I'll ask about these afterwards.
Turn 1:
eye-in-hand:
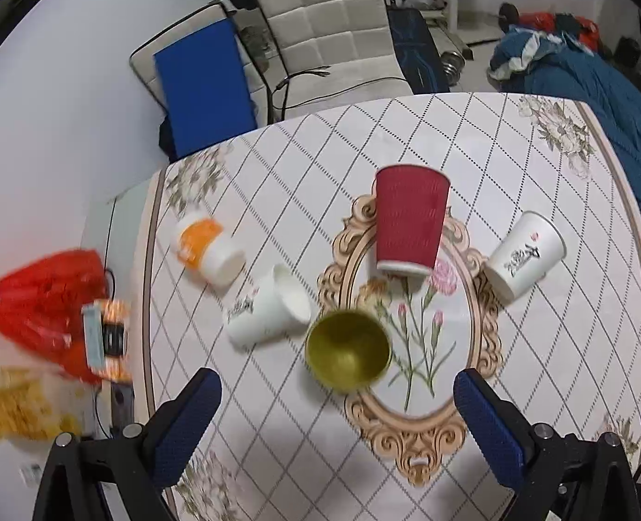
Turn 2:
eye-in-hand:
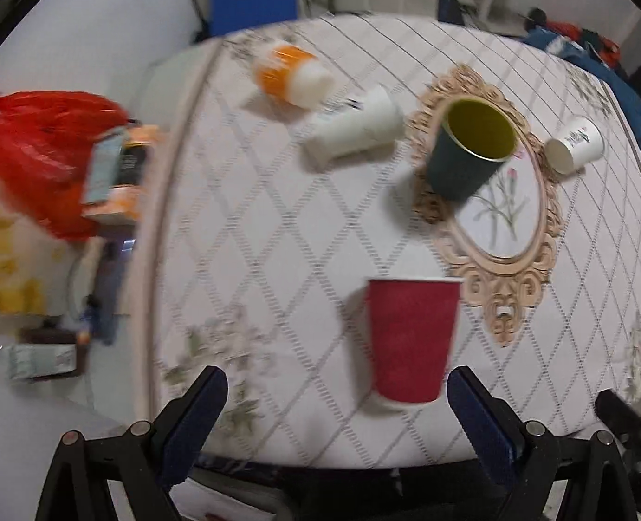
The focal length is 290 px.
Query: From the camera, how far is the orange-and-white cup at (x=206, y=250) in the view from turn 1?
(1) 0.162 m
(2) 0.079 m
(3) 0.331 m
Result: 3
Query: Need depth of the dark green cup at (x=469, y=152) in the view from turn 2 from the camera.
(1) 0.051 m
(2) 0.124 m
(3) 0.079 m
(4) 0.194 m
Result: 4
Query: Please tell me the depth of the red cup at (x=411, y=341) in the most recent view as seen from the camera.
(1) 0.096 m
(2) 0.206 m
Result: 2
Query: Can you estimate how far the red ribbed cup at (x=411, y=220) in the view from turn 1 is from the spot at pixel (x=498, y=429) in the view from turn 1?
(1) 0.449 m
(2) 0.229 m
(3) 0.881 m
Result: 2
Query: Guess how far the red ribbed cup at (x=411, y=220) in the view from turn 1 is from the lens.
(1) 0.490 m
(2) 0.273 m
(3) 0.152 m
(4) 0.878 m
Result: 2
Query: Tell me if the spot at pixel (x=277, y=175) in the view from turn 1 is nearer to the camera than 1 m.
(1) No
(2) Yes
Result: 2
